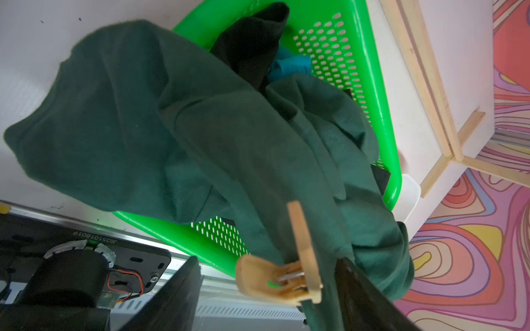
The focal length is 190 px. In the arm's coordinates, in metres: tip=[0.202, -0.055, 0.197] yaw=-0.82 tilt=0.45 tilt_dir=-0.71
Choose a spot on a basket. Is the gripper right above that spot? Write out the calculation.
Basket: at (328, 29)
Going straight down, the gripper lands at: (206, 148)
Offset right in the image ≈ 0.127 m
Offset up in the image ≈ 0.124 m
Image right, in the arm's axes = (cos(yaw), sin(yaw)) = (cos(-0.82), sin(-0.82)) = (0.682, -0.731)
Image up, in the arm's axes = (-sin(yaw), cos(yaw)) = (0.731, 0.682)
Move = offset right × image right + offset up × image up = 0.127 × (0.682, -0.731) + 0.124 × (0.731, 0.682) = (0.177, -0.008) m
New position = tip + move = (0.202, -0.055) + (0.177, -0.008) = (0.379, -0.063) m
Distance to move = √(0.177² + (-0.008)²) = 0.177 m
Lined up (within 0.02 m)? 0.177 ≥ 0.02, so no
